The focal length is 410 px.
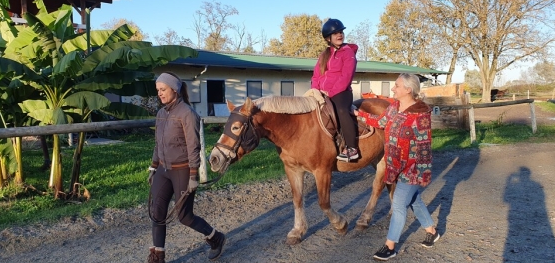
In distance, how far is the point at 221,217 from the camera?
5.52 m

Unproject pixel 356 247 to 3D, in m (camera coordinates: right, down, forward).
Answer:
(0.84, 1.23, 4.36)

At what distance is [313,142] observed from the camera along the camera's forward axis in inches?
171

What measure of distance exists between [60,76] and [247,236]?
12.2ft

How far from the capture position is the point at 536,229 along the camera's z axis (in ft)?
15.6

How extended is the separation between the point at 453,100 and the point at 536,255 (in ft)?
40.8

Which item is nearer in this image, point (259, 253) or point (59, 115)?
point (259, 253)

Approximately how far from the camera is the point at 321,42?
5398cm

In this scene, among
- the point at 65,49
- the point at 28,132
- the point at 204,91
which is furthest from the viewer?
the point at 204,91

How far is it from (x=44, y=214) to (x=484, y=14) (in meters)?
39.4

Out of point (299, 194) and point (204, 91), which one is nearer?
point (299, 194)

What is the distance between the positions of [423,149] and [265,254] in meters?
1.87

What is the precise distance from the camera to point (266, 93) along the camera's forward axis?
21.0 metres

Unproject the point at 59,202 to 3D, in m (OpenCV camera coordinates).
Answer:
(-3.21, 1.05, 6.01)

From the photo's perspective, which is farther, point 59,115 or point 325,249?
point 59,115

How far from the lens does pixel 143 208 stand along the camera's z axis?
5745 mm

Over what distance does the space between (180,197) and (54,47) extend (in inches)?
165

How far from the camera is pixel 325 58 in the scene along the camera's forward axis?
4773 millimetres

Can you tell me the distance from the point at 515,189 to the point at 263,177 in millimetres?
4296

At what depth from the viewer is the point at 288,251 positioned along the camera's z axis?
425 cm

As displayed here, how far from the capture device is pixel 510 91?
190 feet

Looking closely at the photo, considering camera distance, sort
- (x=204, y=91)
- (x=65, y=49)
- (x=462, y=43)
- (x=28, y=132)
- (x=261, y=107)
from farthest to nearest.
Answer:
(x=462, y=43), (x=204, y=91), (x=65, y=49), (x=28, y=132), (x=261, y=107)

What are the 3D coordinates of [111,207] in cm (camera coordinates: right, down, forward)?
(-229, 105, 565)
